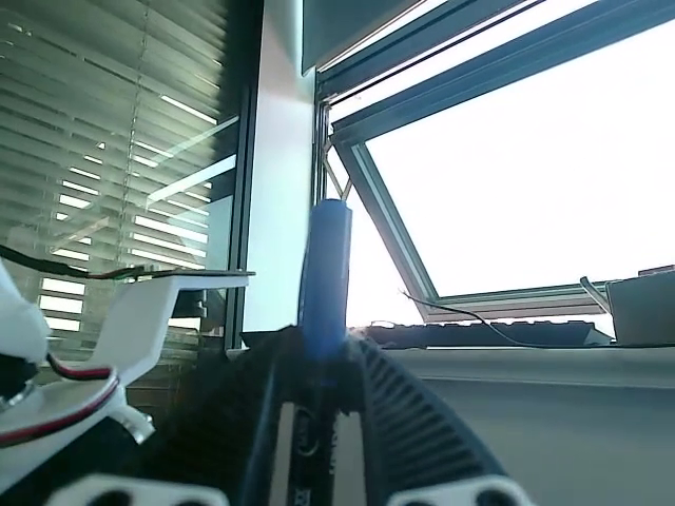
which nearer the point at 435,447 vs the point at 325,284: point at 435,447
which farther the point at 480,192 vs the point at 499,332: point at 480,192
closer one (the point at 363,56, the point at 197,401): point at 197,401
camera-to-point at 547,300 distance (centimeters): 77.4
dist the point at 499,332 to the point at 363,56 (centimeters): 66.5
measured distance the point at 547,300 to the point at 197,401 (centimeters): 76.4
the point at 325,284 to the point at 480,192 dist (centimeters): 75.5
